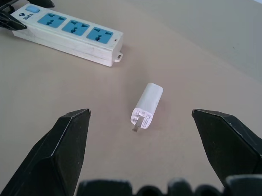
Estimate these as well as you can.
* **the white charger near (147, 104) z-depth:** 200 mm
* **the surface at (212, 58) z-depth:** 354 mm
* **the surface at (222, 177) z-depth:** 74 mm
* **the surface at (203, 141) z-depth:** 91 mm
* **the surface at (123, 91) z-depth:** 259 mm
* **the surface at (232, 172) z-depth:** 69 mm
